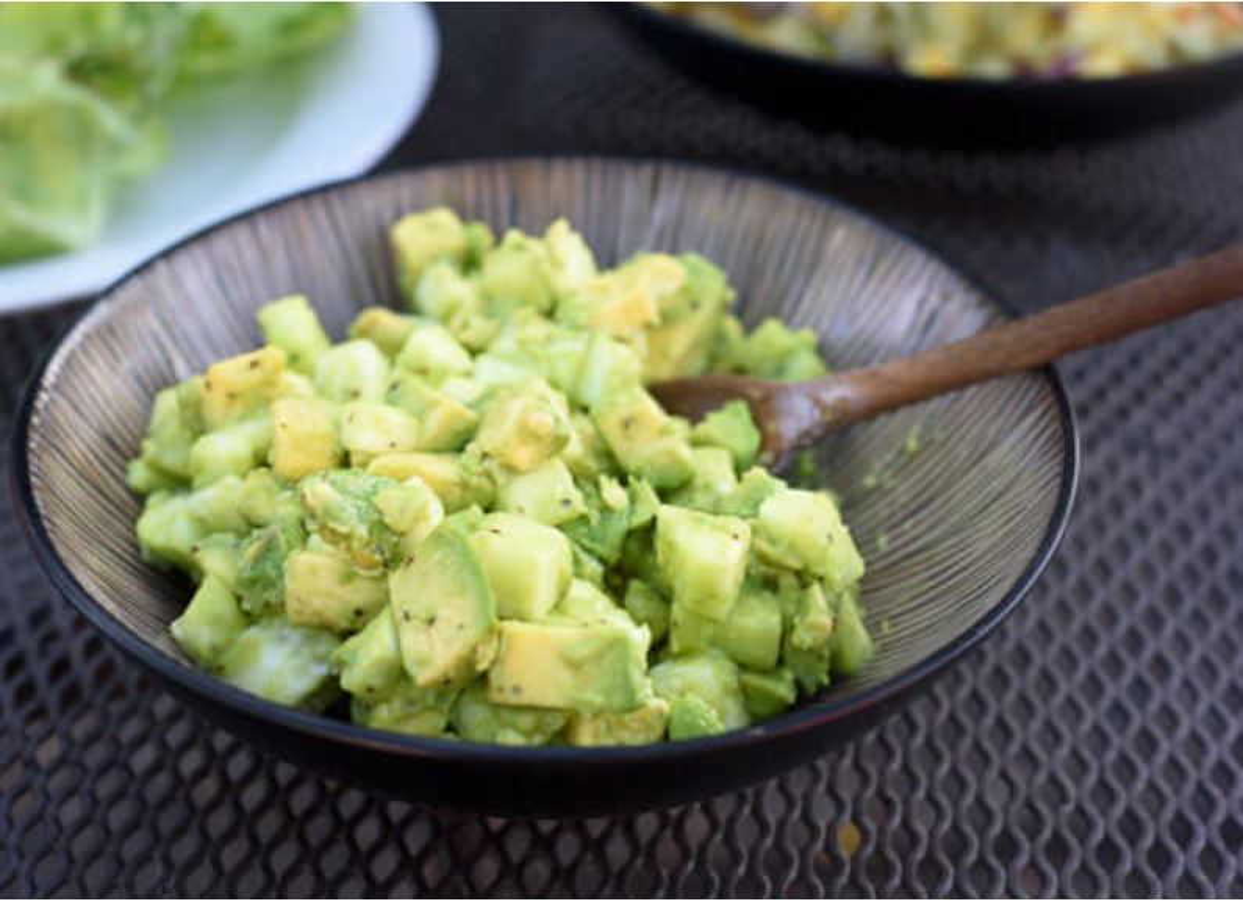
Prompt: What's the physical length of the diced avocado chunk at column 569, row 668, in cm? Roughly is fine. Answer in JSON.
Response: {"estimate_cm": 2}

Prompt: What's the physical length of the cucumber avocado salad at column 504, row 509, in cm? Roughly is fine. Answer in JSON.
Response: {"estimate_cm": 12}

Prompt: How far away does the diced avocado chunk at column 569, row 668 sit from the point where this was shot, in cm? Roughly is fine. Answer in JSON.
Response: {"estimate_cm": 26}

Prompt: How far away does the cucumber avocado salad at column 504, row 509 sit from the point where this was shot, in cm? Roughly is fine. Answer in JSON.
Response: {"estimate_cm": 29}

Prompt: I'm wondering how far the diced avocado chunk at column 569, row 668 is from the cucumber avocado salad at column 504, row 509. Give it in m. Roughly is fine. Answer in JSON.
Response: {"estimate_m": 0.04}

